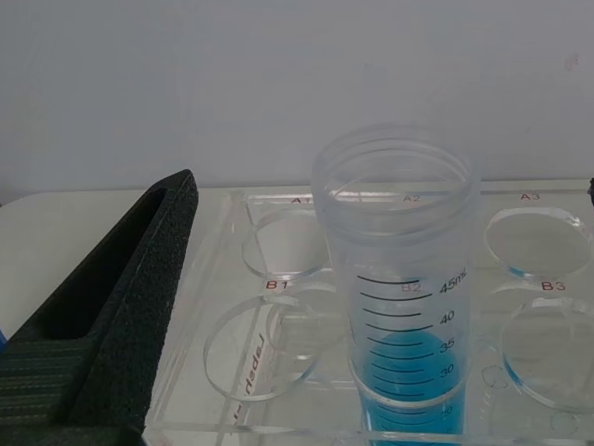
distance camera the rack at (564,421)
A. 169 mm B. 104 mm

A. 169 mm

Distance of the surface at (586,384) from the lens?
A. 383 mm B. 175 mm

B. 175 mm

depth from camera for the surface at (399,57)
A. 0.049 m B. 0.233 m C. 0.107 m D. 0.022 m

B. 0.233 m

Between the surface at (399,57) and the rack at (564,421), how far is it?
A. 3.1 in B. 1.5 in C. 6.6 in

C. 6.6 in

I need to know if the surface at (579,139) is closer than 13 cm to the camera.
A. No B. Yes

A. No

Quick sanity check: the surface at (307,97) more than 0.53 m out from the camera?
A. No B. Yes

A. No

